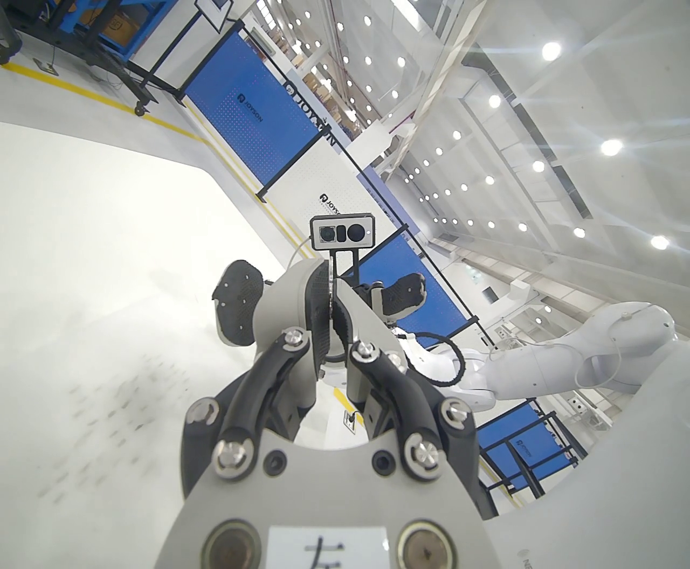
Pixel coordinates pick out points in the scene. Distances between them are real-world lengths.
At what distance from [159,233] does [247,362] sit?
0.236 metres

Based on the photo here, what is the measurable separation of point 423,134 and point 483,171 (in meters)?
1.665

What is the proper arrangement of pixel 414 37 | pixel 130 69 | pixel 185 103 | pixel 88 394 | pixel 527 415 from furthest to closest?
pixel 414 37
pixel 527 415
pixel 185 103
pixel 130 69
pixel 88 394

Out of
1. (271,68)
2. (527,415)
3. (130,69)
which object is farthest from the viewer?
(527,415)

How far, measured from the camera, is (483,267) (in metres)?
6.061

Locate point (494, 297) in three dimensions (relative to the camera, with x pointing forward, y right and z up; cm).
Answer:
(563.2, 351.5, -25.8)

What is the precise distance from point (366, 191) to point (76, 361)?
3.001m

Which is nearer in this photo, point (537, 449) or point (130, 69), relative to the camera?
point (130, 69)

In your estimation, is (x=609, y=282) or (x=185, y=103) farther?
(x=609, y=282)

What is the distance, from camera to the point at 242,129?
2806 mm

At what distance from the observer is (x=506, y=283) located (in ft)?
18.550

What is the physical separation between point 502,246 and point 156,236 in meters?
7.442

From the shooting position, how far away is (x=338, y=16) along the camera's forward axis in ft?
17.981

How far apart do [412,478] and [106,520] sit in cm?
23.6

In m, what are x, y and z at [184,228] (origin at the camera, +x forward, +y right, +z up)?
(0.440, -0.263, 0.100)

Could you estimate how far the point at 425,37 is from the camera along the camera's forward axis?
14.460ft

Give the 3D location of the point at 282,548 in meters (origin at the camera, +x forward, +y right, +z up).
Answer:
(0.047, -0.011, -0.052)

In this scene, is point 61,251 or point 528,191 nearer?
point 61,251

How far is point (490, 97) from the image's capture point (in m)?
4.702

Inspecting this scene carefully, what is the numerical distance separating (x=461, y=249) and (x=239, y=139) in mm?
5760

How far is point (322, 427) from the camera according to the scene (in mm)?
440

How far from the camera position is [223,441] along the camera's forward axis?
60 mm

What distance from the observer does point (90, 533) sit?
0.147 meters
